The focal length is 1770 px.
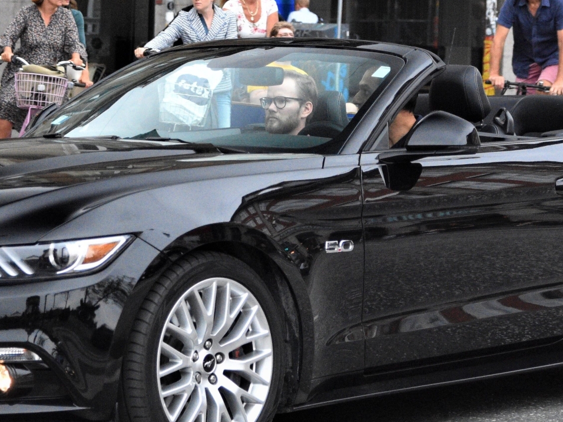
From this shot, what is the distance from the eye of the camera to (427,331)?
596 cm

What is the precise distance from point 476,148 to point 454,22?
72.6 ft

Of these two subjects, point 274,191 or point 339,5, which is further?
point 339,5

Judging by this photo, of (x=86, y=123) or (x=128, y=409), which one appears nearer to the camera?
(x=128, y=409)

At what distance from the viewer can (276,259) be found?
5.46 m

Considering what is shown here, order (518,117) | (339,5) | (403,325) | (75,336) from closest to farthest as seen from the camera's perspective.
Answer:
(75,336)
(403,325)
(518,117)
(339,5)

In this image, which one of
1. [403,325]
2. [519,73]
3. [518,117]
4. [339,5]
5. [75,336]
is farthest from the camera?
[339,5]

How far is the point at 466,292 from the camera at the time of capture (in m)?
6.08

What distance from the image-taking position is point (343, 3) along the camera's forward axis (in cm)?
2887

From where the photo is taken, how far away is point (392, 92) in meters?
6.18

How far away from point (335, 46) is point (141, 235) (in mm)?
1670

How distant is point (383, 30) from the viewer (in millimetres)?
28449

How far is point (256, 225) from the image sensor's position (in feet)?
17.7

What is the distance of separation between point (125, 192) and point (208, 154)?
657mm

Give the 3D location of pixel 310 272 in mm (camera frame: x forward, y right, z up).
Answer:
(5566, 89, -192)

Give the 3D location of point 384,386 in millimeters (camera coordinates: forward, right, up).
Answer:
(5879, 335, -575)

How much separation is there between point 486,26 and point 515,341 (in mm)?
20344

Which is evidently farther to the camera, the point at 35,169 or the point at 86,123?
the point at 86,123

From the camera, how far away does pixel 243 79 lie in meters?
6.32

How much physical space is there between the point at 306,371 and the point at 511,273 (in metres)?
1.01

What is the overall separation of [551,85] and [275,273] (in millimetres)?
7558

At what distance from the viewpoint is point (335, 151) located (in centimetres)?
589

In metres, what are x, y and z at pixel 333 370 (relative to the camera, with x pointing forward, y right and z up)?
(5.68, 0.16, -0.50)
